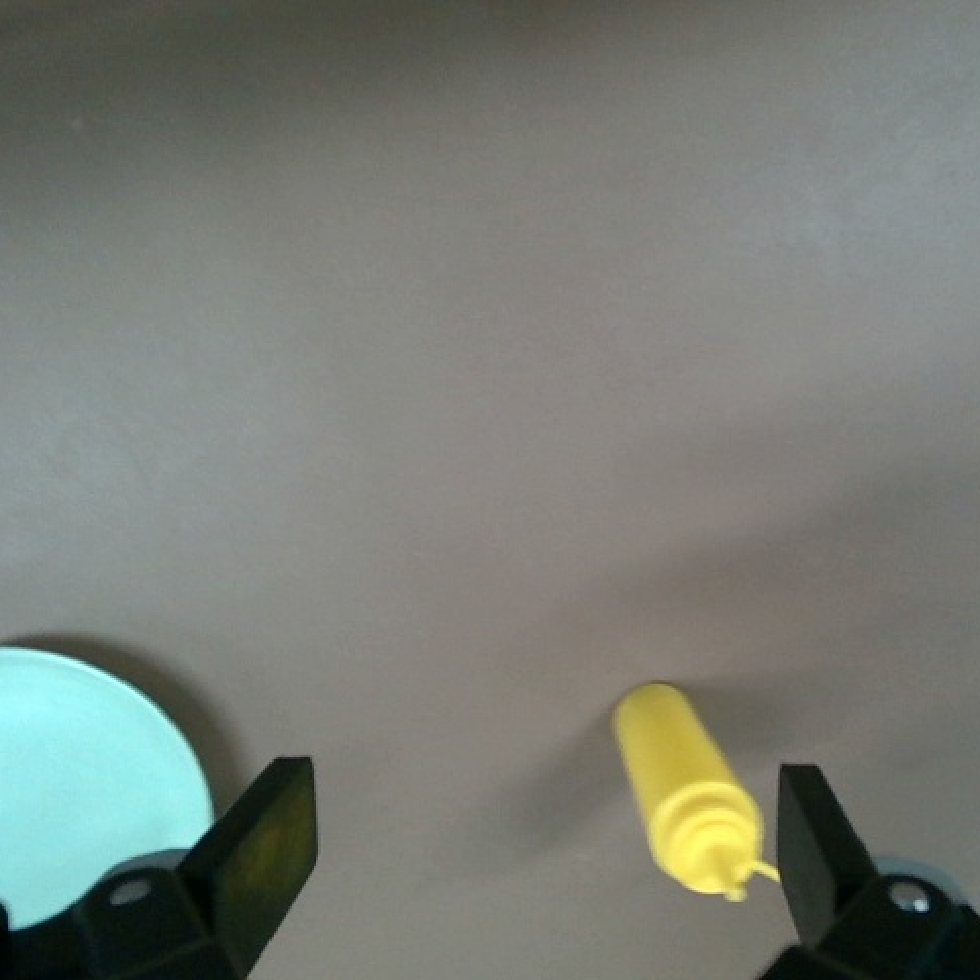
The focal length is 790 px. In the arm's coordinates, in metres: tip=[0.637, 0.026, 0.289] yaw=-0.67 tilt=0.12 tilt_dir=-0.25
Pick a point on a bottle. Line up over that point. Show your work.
Bottle: pixel (682, 789)
Where the gripper would land: (525, 564)
Offset right in the picture ≈ 0.064 m
Offset up in the picture ≈ -0.082 m
Picture right, in the arm's axes = (cos(yaw), sin(yaw)) = (cos(-0.67), sin(-0.67)) = (0.784, -0.621)
Picture up, in the arm's axes = (-sin(yaw), cos(yaw)) = (0.621, 0.784)
Move = offset right × picture right + offset up × picture up = 0.064 × (0.784, -0.621) + (-0.082) × (0.621, 0.784) = (-0.001, -0.104) m
Target = tip + move = (0.637, 0.026) + (-0.001, -0.104) = (0.636, -0.078) m
Distance to move = √((-0.001)² + (-0.104)²) = 0.104 m
Already lined up (within 0.02 m)? 0.104 ≥ 0.02, so no
